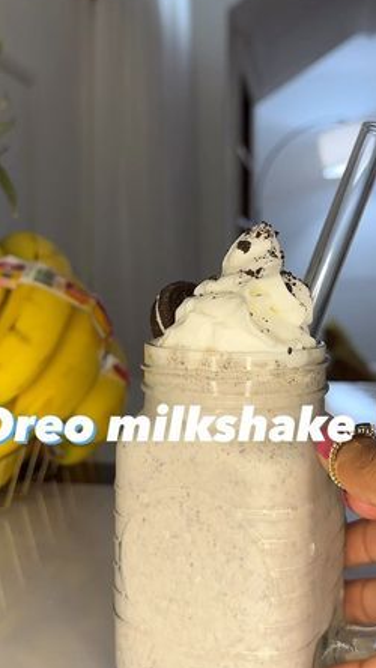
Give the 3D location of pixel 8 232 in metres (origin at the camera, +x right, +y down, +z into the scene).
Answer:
(-0.23, -0.13, 1.08)

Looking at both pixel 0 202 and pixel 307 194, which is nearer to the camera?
pixel 0 202

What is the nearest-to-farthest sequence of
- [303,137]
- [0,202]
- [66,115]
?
[0,202] < [66,115] < [303,137]

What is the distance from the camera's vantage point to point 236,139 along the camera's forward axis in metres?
3.12

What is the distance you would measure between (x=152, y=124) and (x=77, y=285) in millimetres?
1174

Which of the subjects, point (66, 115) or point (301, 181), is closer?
point (66, 115)

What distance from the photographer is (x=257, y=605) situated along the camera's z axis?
13.6 inches

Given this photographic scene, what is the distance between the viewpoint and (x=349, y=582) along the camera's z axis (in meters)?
0.43

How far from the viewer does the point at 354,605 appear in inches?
16.9

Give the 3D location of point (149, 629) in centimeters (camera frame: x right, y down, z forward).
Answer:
(-2, 13, 36)

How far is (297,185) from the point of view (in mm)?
4416

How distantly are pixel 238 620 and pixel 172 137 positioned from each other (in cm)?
183

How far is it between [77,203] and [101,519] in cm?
88

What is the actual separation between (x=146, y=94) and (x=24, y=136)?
58cm

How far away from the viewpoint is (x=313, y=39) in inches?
152

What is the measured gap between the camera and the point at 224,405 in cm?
34

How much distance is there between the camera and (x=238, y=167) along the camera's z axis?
3228mm

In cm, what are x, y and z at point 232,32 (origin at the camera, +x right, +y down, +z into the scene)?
(15, -100, 273)

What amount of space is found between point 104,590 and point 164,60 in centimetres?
160

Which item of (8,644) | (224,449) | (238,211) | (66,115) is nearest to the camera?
(224,449)

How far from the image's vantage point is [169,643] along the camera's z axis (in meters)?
0.36

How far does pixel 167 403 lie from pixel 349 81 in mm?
4354

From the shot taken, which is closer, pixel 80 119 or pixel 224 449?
pixel 224 449
